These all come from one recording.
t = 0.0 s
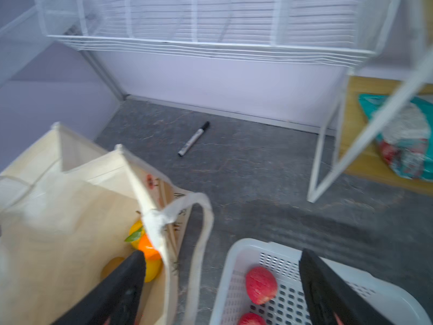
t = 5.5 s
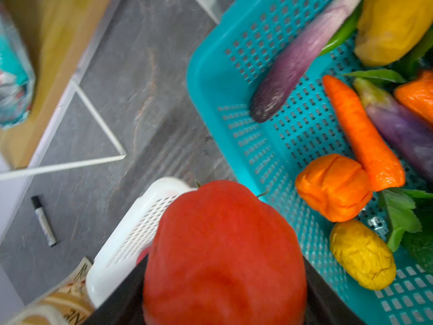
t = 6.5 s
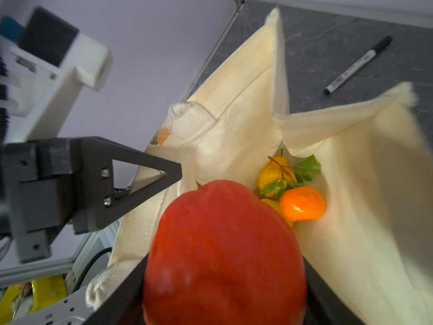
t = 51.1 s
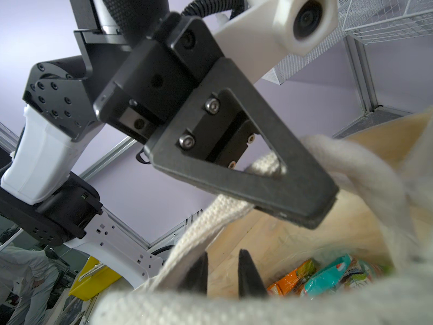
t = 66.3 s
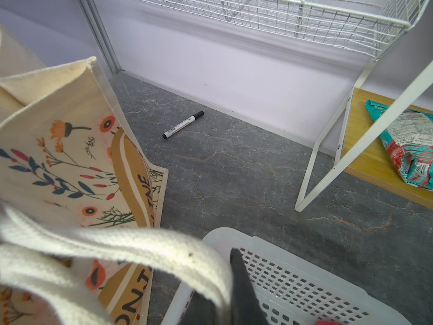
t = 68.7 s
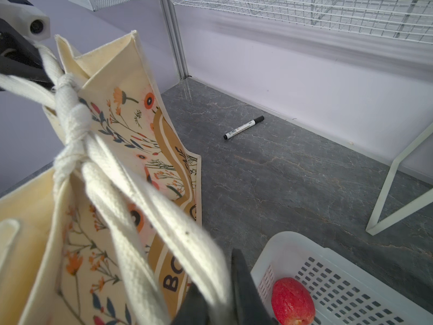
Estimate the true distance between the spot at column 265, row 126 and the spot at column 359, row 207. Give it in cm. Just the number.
28.5

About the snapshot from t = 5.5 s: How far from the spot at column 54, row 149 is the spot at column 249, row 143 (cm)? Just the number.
50.1

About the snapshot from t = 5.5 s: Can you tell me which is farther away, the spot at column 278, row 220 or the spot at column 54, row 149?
spot at column 54, row 149

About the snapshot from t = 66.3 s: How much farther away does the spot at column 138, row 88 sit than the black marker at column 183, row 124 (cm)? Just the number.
11.5

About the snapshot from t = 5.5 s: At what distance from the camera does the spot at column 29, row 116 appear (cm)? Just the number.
19.5

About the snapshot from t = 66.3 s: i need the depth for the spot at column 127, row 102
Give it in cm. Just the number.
57.8

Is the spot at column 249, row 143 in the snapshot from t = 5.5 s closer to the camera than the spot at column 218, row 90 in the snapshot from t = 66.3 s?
Yep.

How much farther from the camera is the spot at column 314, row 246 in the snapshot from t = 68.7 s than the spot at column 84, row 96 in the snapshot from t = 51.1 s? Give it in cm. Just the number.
6.6

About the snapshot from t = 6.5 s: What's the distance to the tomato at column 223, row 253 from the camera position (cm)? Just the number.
6.5

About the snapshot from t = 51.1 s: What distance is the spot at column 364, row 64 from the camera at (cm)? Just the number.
54.7

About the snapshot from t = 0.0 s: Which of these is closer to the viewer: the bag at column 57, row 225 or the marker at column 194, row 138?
bag

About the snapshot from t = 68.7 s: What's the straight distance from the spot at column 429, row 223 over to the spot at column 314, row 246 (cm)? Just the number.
28.5

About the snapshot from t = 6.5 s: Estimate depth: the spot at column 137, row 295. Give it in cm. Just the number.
7.5

